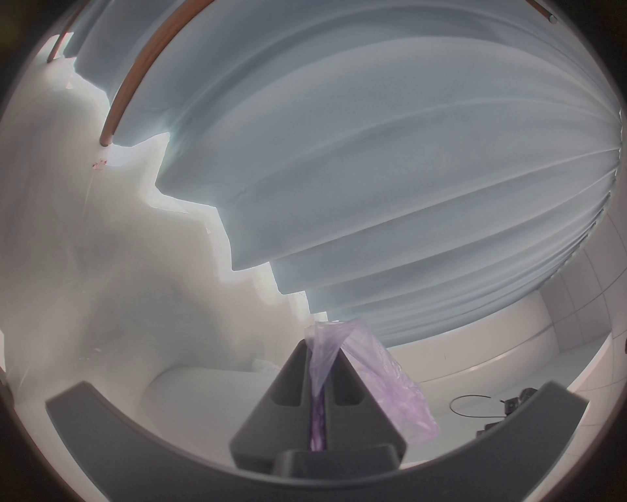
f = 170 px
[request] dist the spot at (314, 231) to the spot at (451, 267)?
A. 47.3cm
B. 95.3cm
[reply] A
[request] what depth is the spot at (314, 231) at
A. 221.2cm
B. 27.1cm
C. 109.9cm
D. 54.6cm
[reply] B
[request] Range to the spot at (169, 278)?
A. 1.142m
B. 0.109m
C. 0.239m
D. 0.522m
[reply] C
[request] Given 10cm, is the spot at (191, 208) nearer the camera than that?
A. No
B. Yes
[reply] A
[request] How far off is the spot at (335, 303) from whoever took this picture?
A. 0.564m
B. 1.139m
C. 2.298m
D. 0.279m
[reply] A
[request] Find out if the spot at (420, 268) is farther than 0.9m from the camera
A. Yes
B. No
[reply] B
